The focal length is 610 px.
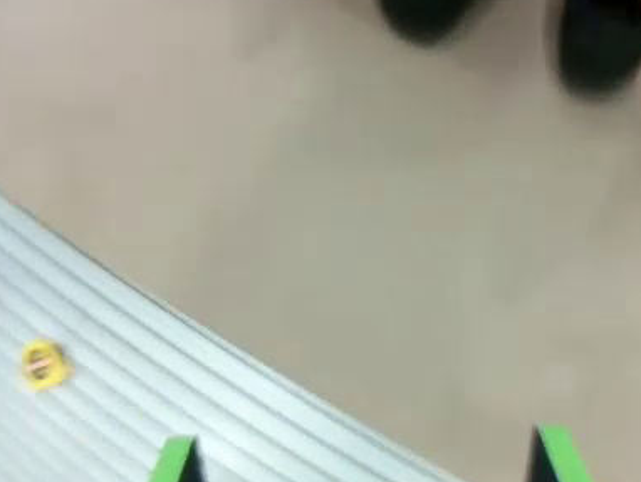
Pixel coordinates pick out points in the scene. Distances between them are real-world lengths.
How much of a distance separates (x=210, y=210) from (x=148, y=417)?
0.952 ft

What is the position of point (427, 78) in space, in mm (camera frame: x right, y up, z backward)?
(87, 136, -489)

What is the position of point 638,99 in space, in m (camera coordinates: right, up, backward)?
(0.264, 0.121, -0.453)

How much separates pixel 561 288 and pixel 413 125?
17.8cm

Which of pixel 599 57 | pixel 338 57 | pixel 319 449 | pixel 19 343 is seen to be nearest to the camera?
pixel 599 57

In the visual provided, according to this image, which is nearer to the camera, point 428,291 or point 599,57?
point 599,57

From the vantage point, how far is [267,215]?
508mm

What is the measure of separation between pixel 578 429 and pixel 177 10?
0.512 m

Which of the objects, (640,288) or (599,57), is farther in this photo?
(640,288)

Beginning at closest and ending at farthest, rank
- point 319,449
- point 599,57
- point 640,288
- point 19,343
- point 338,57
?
point 599,57 < point 640,288 < point 338,57 < point 319,449 < point 19,343

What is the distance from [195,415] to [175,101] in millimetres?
342

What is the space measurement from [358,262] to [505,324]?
0.422 feet

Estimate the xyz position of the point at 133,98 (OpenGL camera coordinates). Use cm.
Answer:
(-17.5, 13.3, -54.0)

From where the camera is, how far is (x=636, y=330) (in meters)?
0.442

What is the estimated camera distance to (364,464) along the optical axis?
0.612 meters

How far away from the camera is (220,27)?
0.528 meters

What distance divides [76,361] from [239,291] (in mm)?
308

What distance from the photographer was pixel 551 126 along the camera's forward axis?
0.467 metres

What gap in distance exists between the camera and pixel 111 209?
1.763 ft

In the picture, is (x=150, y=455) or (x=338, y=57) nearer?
(x=338, y=57)

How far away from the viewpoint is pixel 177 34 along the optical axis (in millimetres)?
536

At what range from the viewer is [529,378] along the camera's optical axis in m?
0.457

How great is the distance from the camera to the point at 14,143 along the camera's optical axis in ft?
1.856
